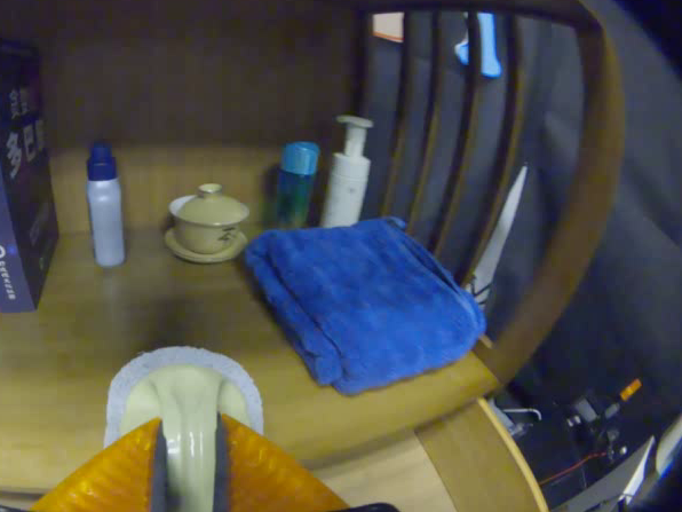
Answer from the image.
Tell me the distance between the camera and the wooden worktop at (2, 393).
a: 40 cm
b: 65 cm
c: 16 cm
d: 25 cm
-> c
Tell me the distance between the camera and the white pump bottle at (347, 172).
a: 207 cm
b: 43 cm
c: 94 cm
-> b
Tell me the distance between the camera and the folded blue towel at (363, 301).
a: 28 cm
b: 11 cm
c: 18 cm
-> a
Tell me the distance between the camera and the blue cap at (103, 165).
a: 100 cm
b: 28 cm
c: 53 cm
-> b
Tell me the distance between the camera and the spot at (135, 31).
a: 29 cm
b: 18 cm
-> a
